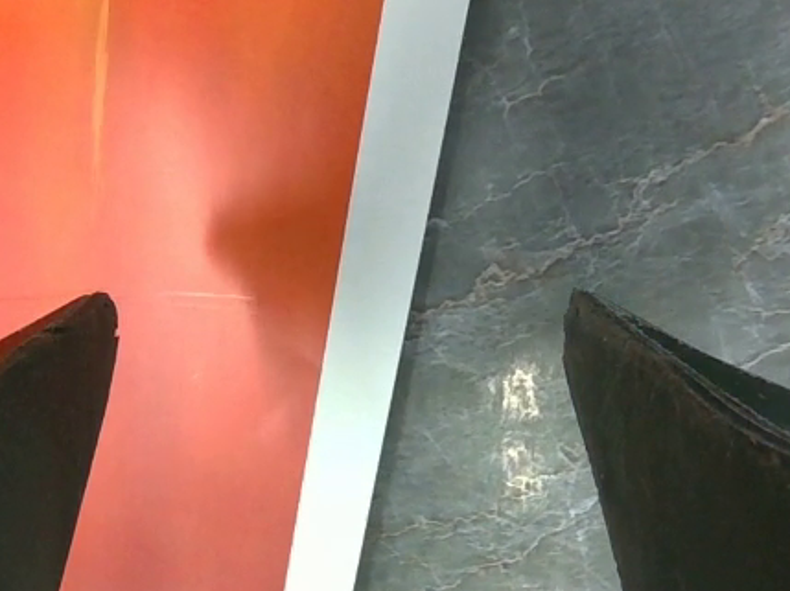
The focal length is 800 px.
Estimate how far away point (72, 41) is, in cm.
17.4
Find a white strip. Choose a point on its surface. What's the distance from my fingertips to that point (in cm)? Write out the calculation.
Where the fingertips would meet: pixel (336, 308), depth ≈ 14.9 cm
White strip: pixel (407, 140), depth ≈ 16.8 cm
Forward = object depth - fingertip depth = 16.8 - 14.9 = 1.9 cm
Right of the fingertips ≈ 1.5 cm
Down from the fingertips ≈ -3.3 cm
Straight-line distance = sqrt(forward^2 + right^2 + down^2) = sqrt(1.9^2 + 1.5^2 + (-3.3)^2) = 4.1 cm
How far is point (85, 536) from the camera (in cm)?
20.4
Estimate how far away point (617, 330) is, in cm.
12.0
